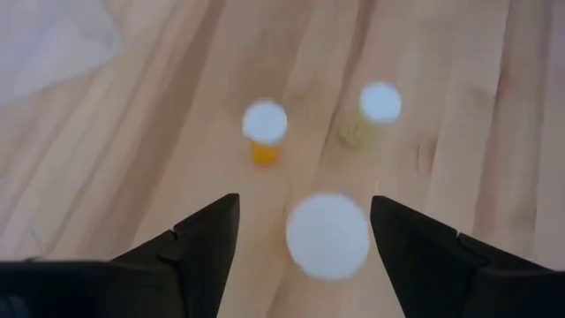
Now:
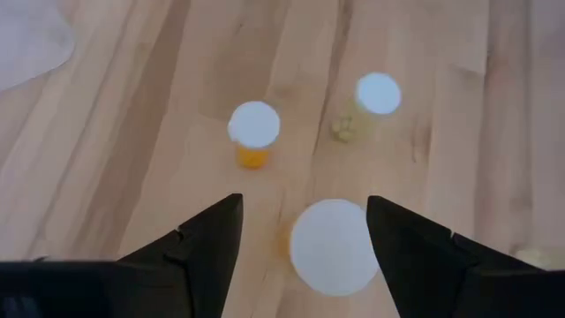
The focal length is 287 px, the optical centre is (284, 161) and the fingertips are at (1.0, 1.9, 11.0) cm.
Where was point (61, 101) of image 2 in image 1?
[101, 95]
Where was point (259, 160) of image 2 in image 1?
[269, 158]
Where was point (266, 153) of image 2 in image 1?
[276, 152]
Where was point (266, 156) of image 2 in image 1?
[276, 155]
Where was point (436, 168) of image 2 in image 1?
[439, 177]
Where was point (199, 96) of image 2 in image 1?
[220, 96]
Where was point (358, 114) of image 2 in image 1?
[364, 121]
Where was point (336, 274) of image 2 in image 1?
[327, 257]
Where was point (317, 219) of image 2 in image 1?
[312, 210]
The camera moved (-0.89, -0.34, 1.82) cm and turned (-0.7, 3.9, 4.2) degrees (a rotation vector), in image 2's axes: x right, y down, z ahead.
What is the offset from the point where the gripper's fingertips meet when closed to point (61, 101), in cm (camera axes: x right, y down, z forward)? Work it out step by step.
Same point in image 1: (101, 95)
Lens distortion: small
Corrected for the turn = (101, 95) rotated by (0.7, -3.9, -4.2) degrees = (67, 103)
Parallax in x = 67 - 61 = 6 px, too small to triangulate
Estimated depth ≈ 20.6 cm
Right of the camera ≈ -16.3 cm
Down from the camera ≈ -4.4 cm
Offset = (right, down, depth) - fingertips = (-16.3, -4.4, 20.6) - (1.0, 1.9, 11.0) = (-17.3, -6.3, 9.6) cm
Between the fingers? no
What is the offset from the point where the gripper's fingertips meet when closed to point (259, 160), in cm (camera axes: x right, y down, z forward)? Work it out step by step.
Same point in image 1: (269, 158)
Lens distortion: small
Corrected for the turn = (269, 158) rotated by (0.7, -3.9, -4.2) degrees = (249, 156)
Parallax in x = 249 - 259 = -10 px
Pixels from centre = 249 - 284 = -35 px
Depth = (focal length × move right - pixels from centre × move ahead) / parallax = (287 × (-0.89) - (-35) × 1.82) / (-10) = (-255.43 - (-63.7)) / (-10) = -191.73 / (-10) = 19.2 cm
Right of the camera = (x - centre x) × depth / focal length = (259 - 284) × 19.2 / 287 = -1.7 cm
Down from the camera = (y - centre y) × depth / focal length = (160 - 161) × 19.2 / 287 = -0.1 cm
Offset = (right, down, depth) - fingertips = (-1.7, -0.1, 19.2) - (1.0, 1.9, 11.0) = (-2.7, -2.0, 8.2) cm
Between the fingers? no
